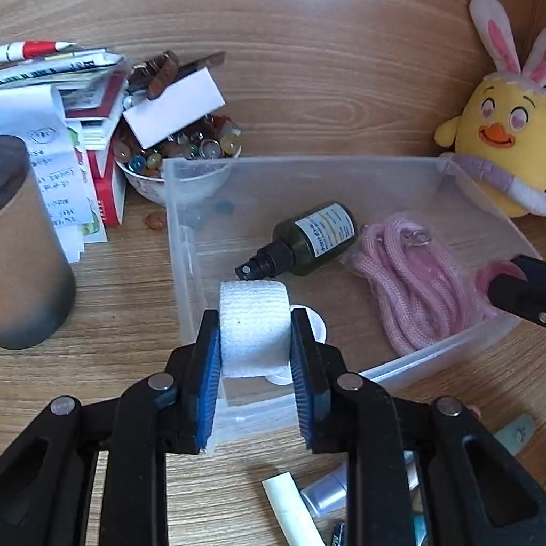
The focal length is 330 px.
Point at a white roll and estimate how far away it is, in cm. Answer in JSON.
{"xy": [252, 307], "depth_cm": 11.2}
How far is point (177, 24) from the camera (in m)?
0.239
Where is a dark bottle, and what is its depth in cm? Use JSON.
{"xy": [308, 240], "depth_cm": 21.2}
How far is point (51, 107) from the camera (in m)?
0.139
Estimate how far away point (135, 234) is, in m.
0.259
